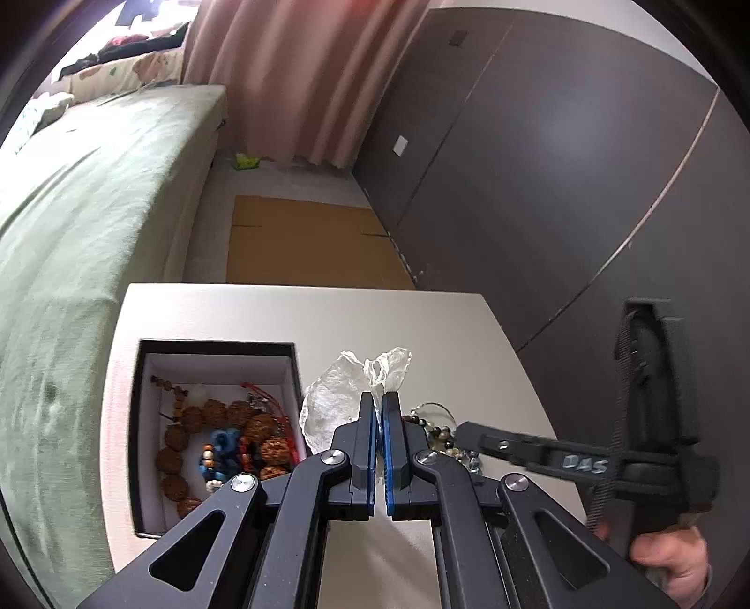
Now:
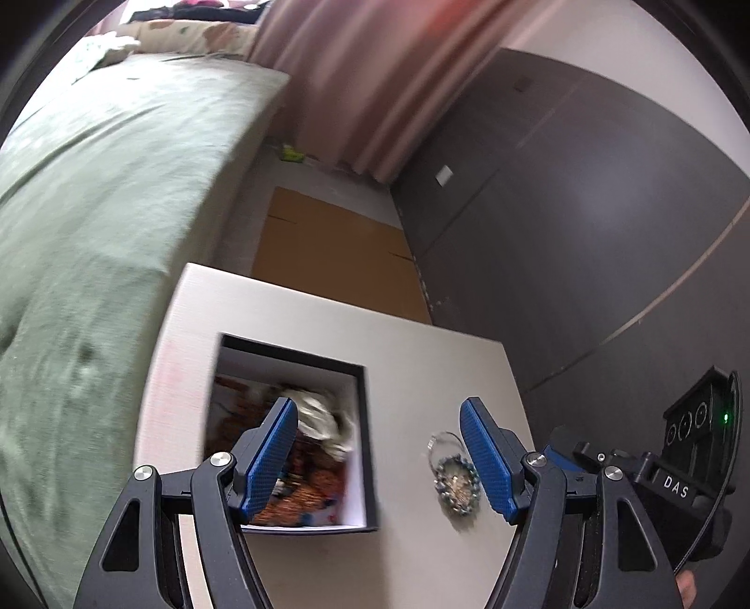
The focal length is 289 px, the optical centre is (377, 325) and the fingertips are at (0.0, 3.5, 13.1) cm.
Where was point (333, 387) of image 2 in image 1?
[278, 374]
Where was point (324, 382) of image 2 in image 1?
[267, 370]
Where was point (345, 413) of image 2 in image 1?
[285, 400]
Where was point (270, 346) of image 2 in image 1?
[198, 342]
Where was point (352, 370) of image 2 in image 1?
[285, 350]
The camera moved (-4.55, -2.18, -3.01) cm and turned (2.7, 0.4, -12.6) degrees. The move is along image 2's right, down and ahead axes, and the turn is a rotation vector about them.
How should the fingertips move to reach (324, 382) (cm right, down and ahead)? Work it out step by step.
Match in image 1: (267, 370)
Lens distortion: too large to triangulate
Depth ≈ 20.4 cm
Right of the camera ≈ -3.8 cm
Down from the camera ≈ 4.2 cm
From the fingertips = (right, down, depth) - fingertips = (-3.8, 4.2, 20.4) - (0.0, 3.5, 13.1) = (-3.8, 0.7, 7.3) cm
Would closing now pinch that exact spot? no
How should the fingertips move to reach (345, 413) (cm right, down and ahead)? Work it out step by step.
Match in image 1: (285, 400)
Lens distortion: small
With the camera's turn undone = (285, 400) rotated by (-2.7, -0.4, 12.6) degrees = (266, 392)
Parallax in x = 266 - 345 = -79 px
Pixels from centre = 266 - 377 = -111 px
Depth = (focal length · move right - pixels from centre · move ahead) / parallax = (289 · (-4.55) - (-111) · (-3.01)) / (-79) = (-1314.95 - 334.11) / (-79) = -1649.06 / (-79) = 20.9 cm
Right of the camera ≈ -2.4 cm
Down from the camera ≈ 6.6 cm
From the fingertips = (right, down, depth) - fingertips = (-2.4, 6.6, 20.9) - (0.0, 3.5, 13.1) = (-2.4, 3.1, 7.8) cm
Would closing now pinch that exact spot? no
